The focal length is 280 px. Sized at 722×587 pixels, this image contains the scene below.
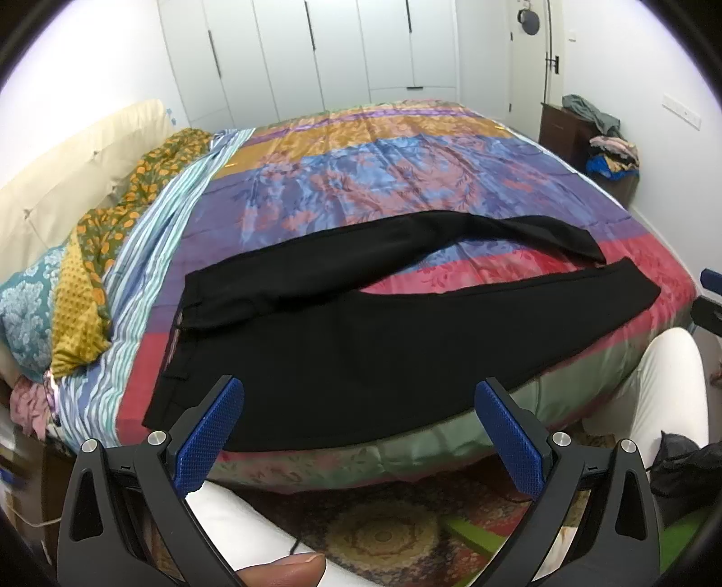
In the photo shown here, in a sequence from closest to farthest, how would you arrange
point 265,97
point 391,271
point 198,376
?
point 198,376 < point 391,271 < point 265,97

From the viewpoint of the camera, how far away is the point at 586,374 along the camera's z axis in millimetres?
283

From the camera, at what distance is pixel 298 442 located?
284 mm

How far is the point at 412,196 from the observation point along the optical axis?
61.3cm

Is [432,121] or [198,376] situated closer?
[198,376]

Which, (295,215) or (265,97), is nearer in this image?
(295,215)

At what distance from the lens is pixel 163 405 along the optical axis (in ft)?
1.032

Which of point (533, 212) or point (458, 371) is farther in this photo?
point (533, 212)

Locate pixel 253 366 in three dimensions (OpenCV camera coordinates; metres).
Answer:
(-0.143, 0.095, 0.360)

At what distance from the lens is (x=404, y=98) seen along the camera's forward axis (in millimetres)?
1891

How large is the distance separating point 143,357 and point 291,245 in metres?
0.373

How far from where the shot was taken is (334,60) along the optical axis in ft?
5.161

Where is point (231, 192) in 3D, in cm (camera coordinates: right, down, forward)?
(-39.2, -33.4, 76.4)

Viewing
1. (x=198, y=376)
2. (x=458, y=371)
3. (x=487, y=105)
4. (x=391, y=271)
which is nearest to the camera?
(x=458, y=371)

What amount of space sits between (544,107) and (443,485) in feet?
7.752

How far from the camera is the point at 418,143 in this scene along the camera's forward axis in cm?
82.9

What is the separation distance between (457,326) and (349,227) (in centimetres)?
29.6

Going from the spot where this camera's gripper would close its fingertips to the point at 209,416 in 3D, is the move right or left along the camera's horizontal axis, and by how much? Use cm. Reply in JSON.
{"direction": "left", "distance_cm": 4.9}

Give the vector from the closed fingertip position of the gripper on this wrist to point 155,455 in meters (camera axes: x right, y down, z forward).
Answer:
(-0.057, 0.010, -0.076)

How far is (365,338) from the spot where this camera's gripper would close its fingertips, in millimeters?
239

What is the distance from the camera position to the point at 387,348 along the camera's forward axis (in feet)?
1.156

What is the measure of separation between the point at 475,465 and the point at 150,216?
1.193 metres

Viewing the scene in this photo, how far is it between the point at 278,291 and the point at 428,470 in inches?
13.36

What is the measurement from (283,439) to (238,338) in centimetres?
17.8

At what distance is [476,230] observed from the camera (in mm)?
497

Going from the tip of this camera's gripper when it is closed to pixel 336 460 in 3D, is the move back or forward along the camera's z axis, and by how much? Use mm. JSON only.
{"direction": "forward", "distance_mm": 155}

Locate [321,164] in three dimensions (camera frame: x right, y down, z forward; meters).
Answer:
(-0.114, -0.425, 0.806)
